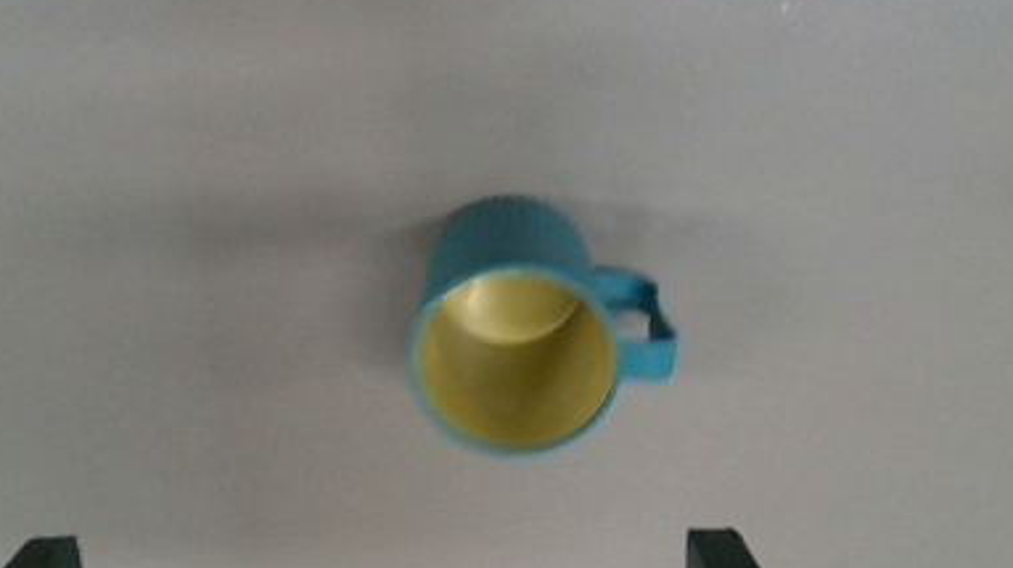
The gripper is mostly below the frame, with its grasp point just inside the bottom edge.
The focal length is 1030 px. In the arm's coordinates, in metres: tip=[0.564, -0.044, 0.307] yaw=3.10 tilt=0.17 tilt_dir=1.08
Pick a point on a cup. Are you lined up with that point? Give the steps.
Cup: pixel (519, 352)
Going straight down, the gripper lands at: (474, 124)
Error right in the image ≈ 0.021 m
Error up in the image ≈ -0.106 m
Image right, in the arm's axes = (cos(yaw), sin(yaw)) = (cos(3.10), sin(3.10)) = (-0.999, 0.042)
Image up, in the arm's axes = (-sin(yaw), cos(yaw)) = (-0.042, -0.999)
Move = error right × image right + error up × image up = 0.021 × (-0.999, 0.042) + (-0.106) × (-0.042, -0.999) = (-0.017, 0.107) m
New position = tip + move = (0.564, -0.044) + (-0.017, 0.107) = (0.547, 0.063) m
Distance to move = √((-0.017)² + 0.107²) = 0.108 m
Lined up (within 0.02 m)? 0.108 ≥ 0.02, so no
